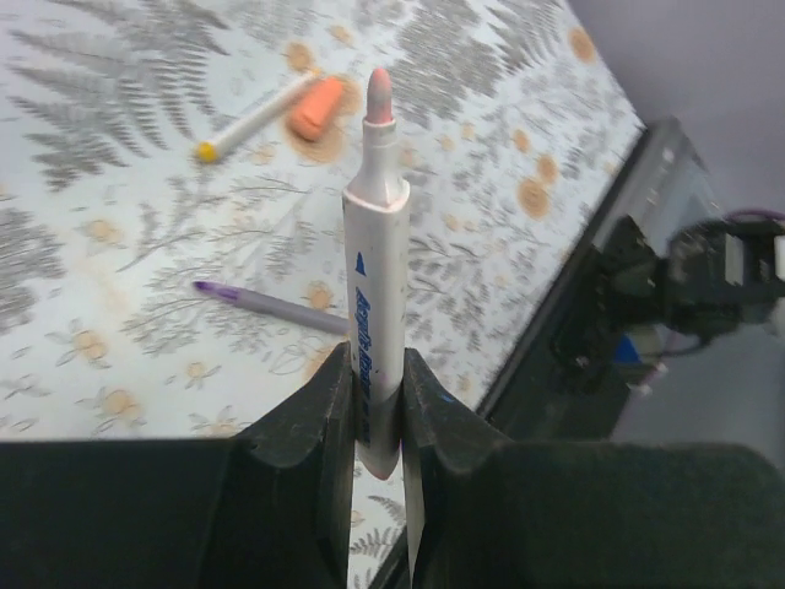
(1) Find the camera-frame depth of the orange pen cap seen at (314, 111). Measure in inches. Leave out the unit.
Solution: 12.6
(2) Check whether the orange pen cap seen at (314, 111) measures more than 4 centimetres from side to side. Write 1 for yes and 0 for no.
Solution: 0
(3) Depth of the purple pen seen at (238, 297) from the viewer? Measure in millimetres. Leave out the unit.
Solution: 289
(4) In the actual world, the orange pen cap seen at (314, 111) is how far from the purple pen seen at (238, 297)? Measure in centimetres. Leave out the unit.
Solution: 13.5
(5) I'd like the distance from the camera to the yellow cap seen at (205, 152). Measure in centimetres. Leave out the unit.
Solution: 28.7
